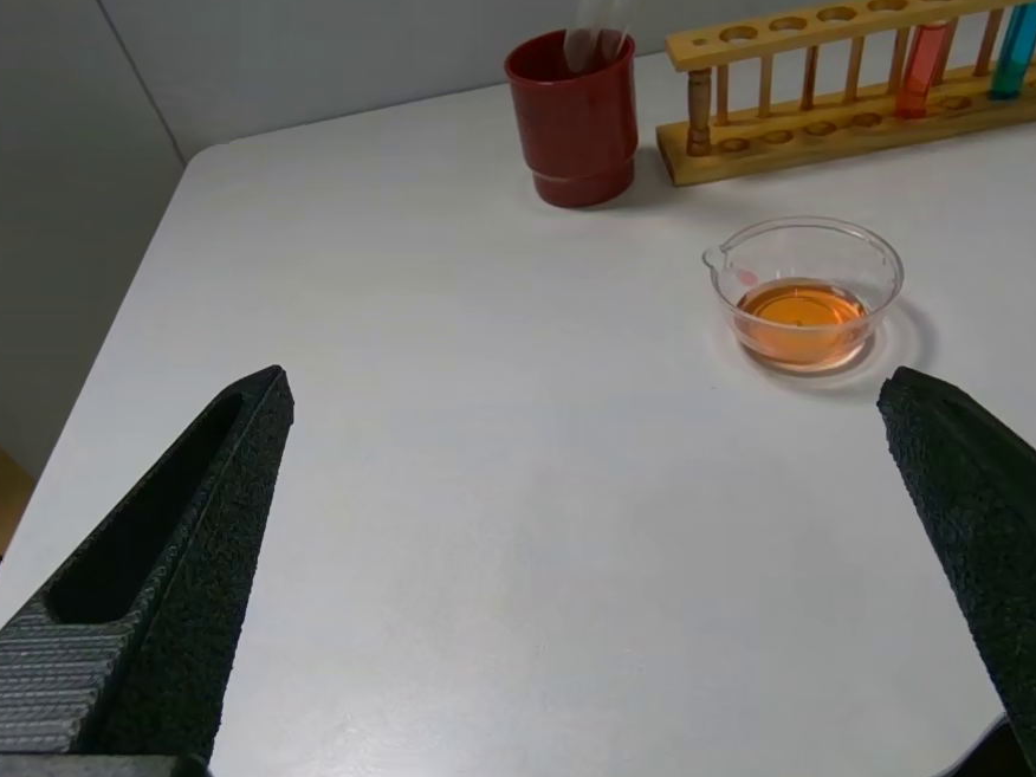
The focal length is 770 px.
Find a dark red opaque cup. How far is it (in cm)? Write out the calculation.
Position in the image: (576, 112)
Opposite edges: (517, 120), (634, 115)
Span in the image = √((634 - 517)² + (120 - 115)²) = 117 px
Actual span ≈ 7.4 cm
Distance from the camera = focal length × actual span / span in the image = 770 × 7.4 / 117 = 48.7 cm
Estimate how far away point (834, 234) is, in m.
0.413
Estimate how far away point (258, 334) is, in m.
0.480
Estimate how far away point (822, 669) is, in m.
0.276
